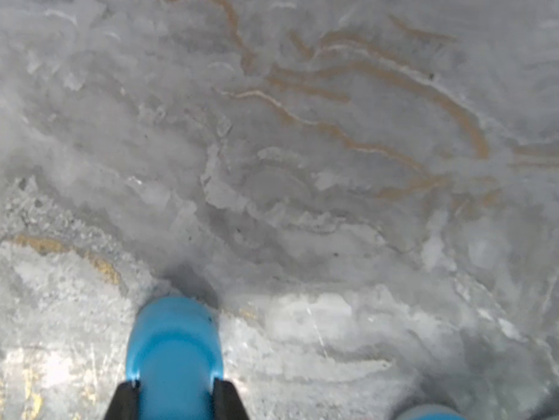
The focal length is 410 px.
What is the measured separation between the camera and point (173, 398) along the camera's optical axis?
0.084 meters

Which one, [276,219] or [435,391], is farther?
[435,391]

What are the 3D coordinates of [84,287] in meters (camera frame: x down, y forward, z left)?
(0.022, 0.113, 0.057)

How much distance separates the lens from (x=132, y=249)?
11.2 cm

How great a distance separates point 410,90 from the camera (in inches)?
4.54

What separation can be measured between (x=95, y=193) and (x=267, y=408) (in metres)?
0.079

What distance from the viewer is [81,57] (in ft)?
0.318

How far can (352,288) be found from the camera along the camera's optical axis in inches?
4.96

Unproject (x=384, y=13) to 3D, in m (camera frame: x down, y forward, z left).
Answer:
(-0.047, 0.109, -0.025)

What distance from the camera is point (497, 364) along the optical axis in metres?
0.139

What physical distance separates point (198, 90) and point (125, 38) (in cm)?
2.3

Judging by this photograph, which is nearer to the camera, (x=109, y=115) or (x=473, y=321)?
(x=109, y=115)

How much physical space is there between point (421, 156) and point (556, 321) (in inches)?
2.33

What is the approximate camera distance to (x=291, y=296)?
0.405 feet

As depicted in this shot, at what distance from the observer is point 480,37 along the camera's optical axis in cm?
11.5

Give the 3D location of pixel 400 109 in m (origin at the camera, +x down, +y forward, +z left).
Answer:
(-0.025, 0.116, -0.030)

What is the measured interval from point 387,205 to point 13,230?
0.346 ft

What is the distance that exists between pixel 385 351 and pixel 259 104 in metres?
0.076

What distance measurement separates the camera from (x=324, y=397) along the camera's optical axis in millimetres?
133

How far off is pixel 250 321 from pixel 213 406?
0.117 ft

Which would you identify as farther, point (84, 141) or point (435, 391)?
point (435, 391)
